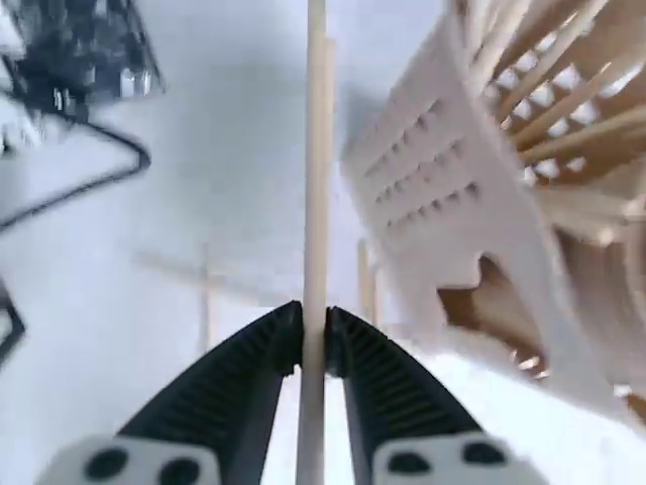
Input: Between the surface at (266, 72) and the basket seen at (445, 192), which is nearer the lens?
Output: the basket seen at (445, 192)
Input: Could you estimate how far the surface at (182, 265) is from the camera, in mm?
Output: 255 mm
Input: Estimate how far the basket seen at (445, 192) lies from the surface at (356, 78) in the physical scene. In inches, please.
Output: 5.4 in
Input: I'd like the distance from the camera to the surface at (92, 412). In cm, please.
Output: 23.9 cm
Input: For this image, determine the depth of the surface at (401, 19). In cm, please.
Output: 29.8 cm
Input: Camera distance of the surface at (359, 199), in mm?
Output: 272 mm
